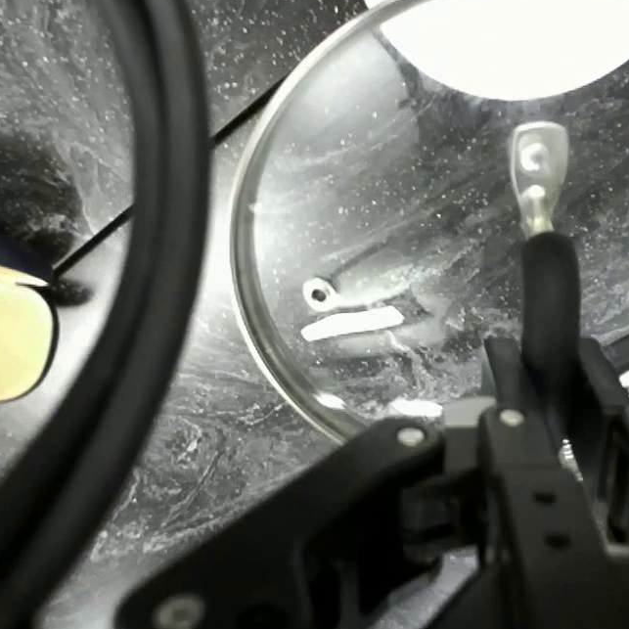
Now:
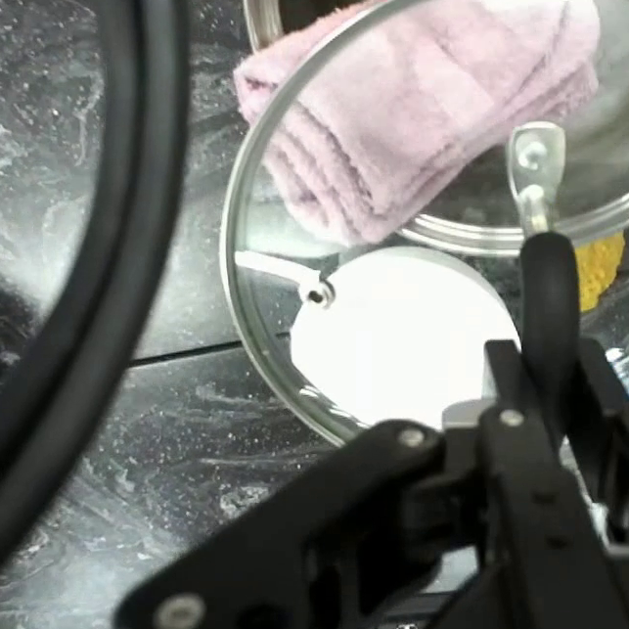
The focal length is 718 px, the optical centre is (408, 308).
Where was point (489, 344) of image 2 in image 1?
moved
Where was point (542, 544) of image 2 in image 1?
on the gripper
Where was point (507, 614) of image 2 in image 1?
on the gripper
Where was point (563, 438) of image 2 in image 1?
on the gripper
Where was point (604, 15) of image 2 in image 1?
out of view
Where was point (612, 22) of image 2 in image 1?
out of view
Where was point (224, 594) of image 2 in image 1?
on the gripper
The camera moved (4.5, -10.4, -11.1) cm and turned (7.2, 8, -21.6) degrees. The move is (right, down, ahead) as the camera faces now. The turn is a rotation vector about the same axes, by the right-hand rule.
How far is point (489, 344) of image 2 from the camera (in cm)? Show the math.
In image 1: it moved, so can't triangulate
Depth by eye ≈ 16.1 cm
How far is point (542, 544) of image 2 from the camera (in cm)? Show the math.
In image 1: it moves with the camera, so can't triangulate
Depth by eye ≈ 8.8 cm
